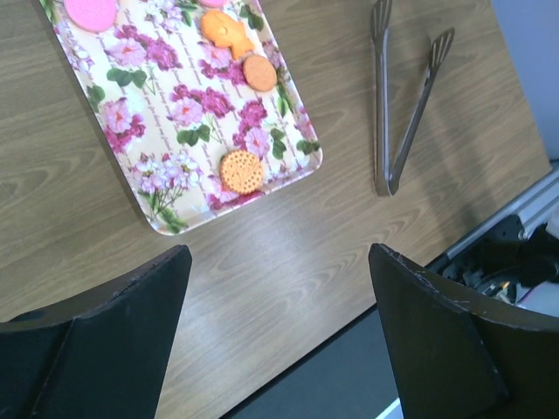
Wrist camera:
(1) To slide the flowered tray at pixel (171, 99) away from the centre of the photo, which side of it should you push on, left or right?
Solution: right
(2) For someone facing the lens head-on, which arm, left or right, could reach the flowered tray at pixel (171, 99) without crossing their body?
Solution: right
